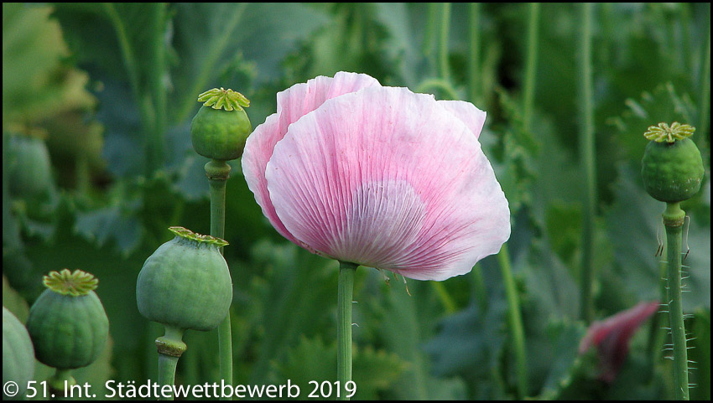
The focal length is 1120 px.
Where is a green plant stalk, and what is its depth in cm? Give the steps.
Location: (218, 231)
Opposite edges: (216, 159), (228, 399)
Apparent size = √((228 - 216)² + (399 - 159)²) = 240 px
Actual size ≈ 9.8 cm
Depth = focal length × actual size / apparent size = 1120 × 9.8 / 240 = 45.7 cm
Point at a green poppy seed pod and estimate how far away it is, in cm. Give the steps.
Location: (185, 282)
Opposite edges: (169, 326), (204, 235)
Apparent size = √((204 - 169)² + (326 - 235)²) = 97 px
Actual size ≈ 3.6 cm
Depth = focal length × actual size / apparent size = 1120 × 3.6 / 97 = 41.6 cm
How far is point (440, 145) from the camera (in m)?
0.44
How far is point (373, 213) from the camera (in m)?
0.45
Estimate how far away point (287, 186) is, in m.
0.44
